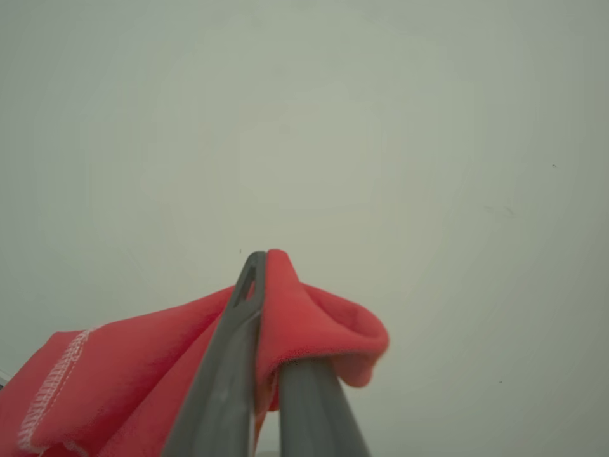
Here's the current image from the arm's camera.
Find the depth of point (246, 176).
Around 24.2 inches.
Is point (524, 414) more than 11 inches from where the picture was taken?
Yep
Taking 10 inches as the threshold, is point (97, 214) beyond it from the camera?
Yep
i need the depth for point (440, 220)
Estimated at 23.0 inches.
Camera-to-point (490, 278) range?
22.8 inches from the camera.
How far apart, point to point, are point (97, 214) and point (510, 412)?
~36.7 inches
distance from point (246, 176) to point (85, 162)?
Estimated: 14.3 inches.
